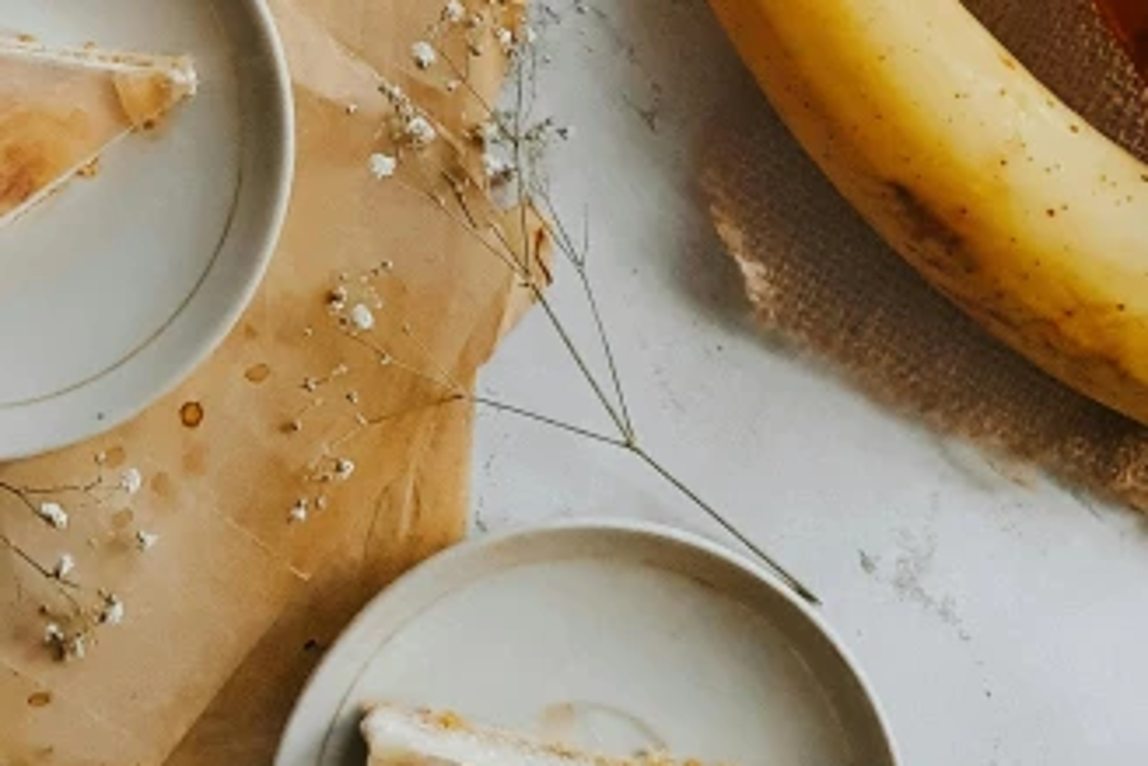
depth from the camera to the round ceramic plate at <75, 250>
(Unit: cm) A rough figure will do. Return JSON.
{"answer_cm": 68}
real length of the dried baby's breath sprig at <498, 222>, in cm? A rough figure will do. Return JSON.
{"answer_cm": 14}
